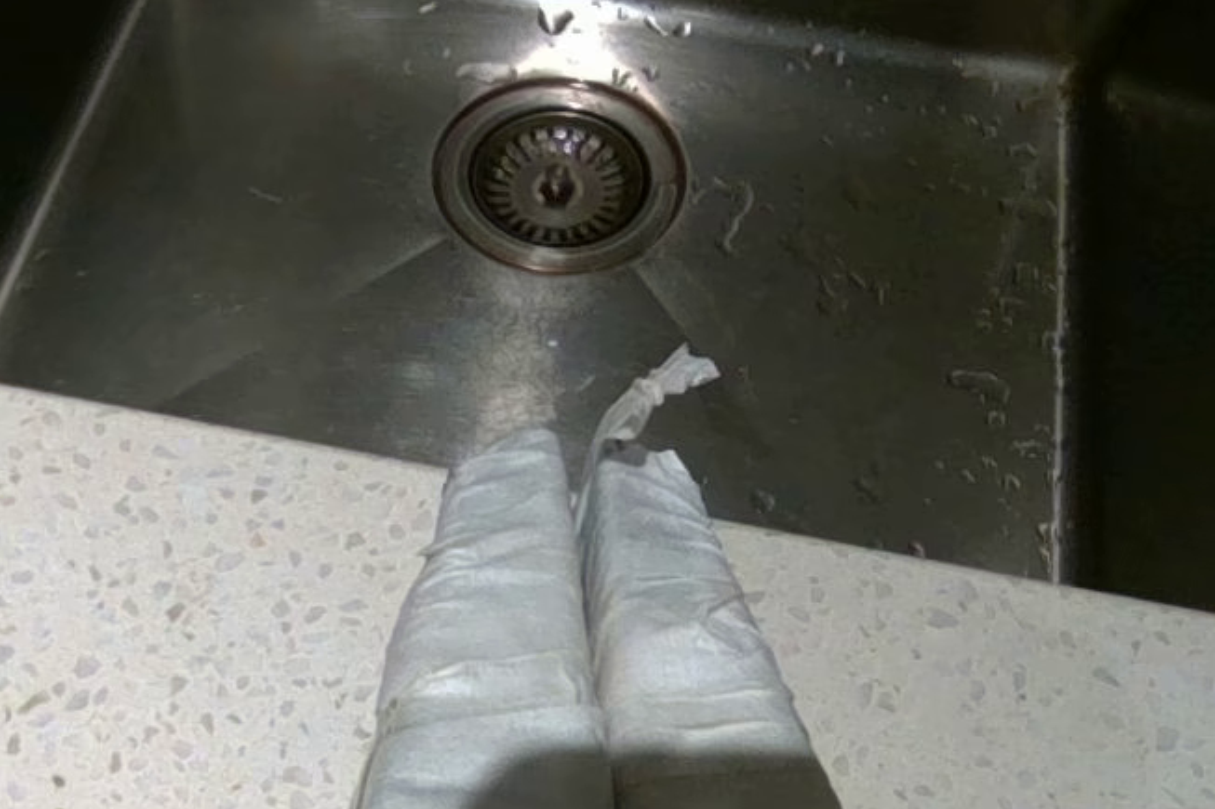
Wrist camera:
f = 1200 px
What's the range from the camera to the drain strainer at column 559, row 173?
Around 55.7 centimeters.

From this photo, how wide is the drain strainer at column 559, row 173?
Something like 11.4 centimeters.

